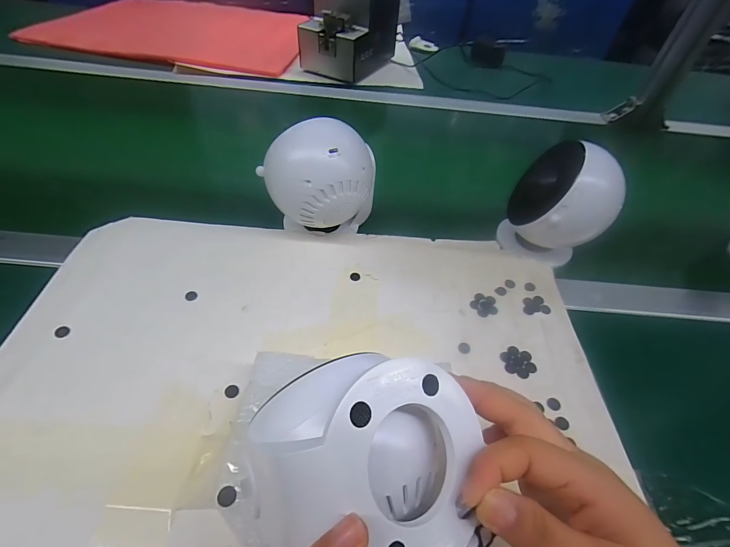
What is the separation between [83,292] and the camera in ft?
1.075

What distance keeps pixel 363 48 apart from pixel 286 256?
509mm

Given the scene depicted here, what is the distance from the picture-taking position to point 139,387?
275 millimetres

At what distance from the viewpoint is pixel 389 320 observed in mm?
336

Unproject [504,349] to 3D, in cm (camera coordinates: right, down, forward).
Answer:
(12.6, 6.9, 32.2)

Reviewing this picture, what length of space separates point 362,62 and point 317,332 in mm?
588

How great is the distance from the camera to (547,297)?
36.1 cm

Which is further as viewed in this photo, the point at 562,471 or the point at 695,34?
the point at 695,34

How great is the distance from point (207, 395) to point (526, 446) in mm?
225

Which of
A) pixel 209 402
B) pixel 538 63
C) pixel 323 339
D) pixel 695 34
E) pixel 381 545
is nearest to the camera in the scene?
pixel 381 545

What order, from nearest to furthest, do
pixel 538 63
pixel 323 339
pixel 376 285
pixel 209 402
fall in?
1. pixel 209 402
2. pixel 323 339
3. pixel 376 285
4. pixel 538 63

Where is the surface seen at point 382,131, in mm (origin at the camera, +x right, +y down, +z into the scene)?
(64, -498, 1253)

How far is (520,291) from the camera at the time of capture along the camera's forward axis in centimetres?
36.7

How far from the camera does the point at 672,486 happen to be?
25.7 centimetres

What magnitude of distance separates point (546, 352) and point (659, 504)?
4.87 inches

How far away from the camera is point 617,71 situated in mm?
773

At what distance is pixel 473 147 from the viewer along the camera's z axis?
1244 millimetres

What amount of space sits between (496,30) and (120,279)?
1104mm

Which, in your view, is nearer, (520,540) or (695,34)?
(520,540)

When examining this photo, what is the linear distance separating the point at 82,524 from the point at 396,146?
1270 mm

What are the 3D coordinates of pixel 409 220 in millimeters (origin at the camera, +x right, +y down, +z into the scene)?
(181, -213, 1437)

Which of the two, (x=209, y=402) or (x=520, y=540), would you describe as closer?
(x=520, y=540)

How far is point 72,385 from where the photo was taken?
0.270 meters
